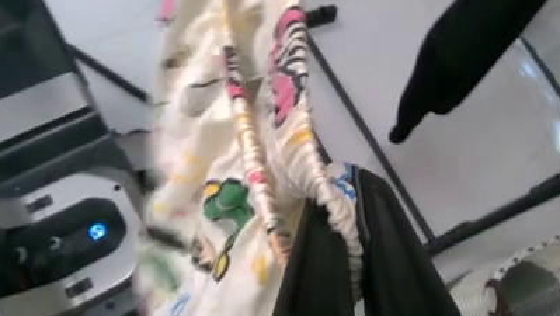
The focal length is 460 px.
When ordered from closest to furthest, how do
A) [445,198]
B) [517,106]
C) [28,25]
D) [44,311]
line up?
[44,311] < [28,25] < [445,198] < [517,106]

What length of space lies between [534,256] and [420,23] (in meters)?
0.882

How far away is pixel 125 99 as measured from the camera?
3.700 ft

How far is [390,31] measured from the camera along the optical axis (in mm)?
1395

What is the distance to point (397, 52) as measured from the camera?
136.6 centimetres

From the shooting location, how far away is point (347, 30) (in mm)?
1364

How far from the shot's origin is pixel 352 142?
1204 millimetres

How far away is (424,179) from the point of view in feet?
3.946

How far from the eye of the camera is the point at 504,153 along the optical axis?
1.288 meters

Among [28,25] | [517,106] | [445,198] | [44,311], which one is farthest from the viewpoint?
[517,106]

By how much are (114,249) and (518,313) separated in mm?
827

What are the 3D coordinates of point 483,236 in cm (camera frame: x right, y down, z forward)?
(54.1, 20.8, 116.2)

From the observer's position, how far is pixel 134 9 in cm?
124.4

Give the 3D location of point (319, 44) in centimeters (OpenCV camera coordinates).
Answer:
(11.4, -32.2, 132.3)

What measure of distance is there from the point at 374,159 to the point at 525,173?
0.471 metres

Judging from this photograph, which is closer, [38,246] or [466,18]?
[38,246]

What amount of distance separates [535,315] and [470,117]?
63.4cm

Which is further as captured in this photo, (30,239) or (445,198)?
(445,198)

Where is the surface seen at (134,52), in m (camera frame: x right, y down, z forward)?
(-0.365, -0.262, 1.191)

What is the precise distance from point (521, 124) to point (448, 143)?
27.6cm

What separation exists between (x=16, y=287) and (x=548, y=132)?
1425 mm

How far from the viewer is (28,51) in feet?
1.830

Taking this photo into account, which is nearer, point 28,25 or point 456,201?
point 28,25
